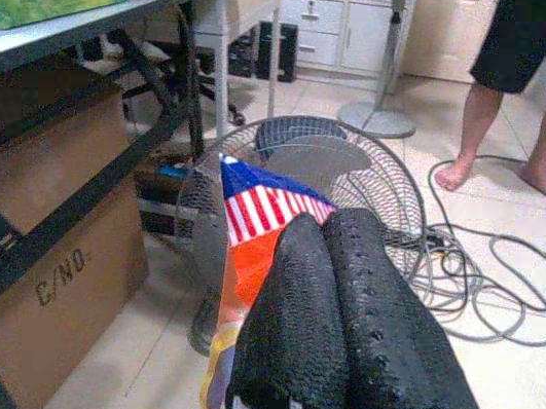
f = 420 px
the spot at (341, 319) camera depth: 6.2 centimeters.
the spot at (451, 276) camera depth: 120.7 centimeters.
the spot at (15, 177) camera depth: 64.3 centimeters.
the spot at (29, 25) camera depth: 44.2 centimeters.
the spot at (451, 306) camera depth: 111.6 centimeters.
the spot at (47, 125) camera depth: 68.2 centimeters.
